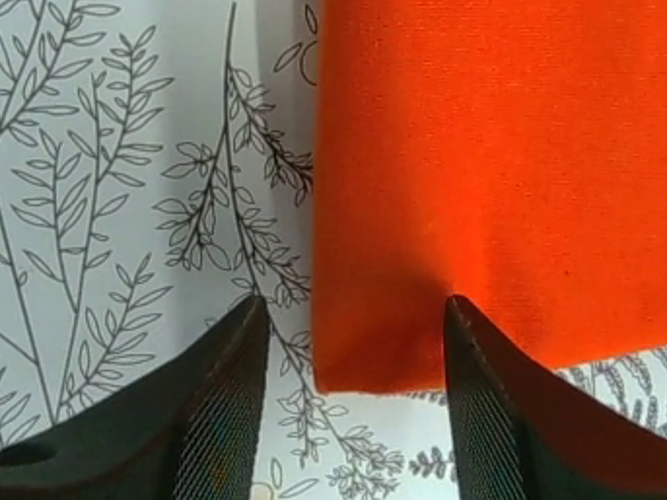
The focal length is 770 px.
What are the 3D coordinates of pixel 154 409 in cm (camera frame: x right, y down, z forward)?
(-2.1, 1.9, 9.1)

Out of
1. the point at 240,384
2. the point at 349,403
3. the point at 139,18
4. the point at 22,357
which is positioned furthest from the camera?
the point at 349,403

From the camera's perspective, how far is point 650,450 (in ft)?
0.247

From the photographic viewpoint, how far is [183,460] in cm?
8.2

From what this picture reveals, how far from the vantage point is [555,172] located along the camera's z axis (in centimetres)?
15.7

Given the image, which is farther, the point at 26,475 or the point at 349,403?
the point at 349,403

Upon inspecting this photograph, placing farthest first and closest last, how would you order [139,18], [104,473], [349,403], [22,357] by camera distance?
[349,403] > [22,357] > [139,18] > [104,473]

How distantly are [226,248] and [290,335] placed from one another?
0.025 m

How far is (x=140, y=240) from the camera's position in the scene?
0.153 m

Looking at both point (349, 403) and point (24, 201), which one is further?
point (349, 403)

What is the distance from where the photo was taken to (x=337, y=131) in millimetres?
144

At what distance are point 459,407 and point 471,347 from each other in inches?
0.50

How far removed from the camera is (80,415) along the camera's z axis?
3.56 inches

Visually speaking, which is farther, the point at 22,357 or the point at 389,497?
the point at 389,497

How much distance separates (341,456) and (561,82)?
0.098 metres

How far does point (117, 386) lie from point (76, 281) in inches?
0.99

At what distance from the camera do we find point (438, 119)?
0.478 ft

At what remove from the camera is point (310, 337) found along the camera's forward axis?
168mm

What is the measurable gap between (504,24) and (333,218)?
50 millimetres

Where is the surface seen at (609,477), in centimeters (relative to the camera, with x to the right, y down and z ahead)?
(2.3, 1.9, 6.4)

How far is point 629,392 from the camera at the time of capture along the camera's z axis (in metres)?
0.193

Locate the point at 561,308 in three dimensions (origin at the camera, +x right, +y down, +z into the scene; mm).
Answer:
(51, 13, 170)
